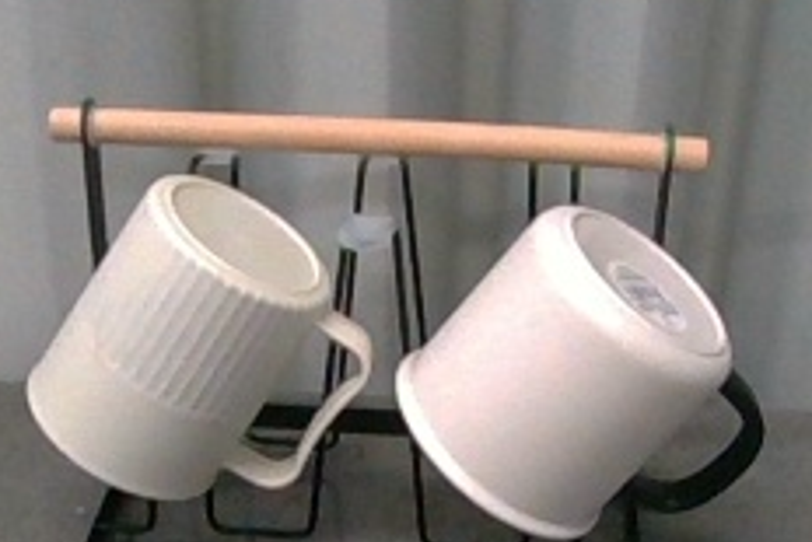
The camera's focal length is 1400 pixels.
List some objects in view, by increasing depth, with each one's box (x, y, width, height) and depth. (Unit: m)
white mug: [396, 206, 370, 333], 0.464 m
white mug: [28, 175, 343, 325], 0.495 m

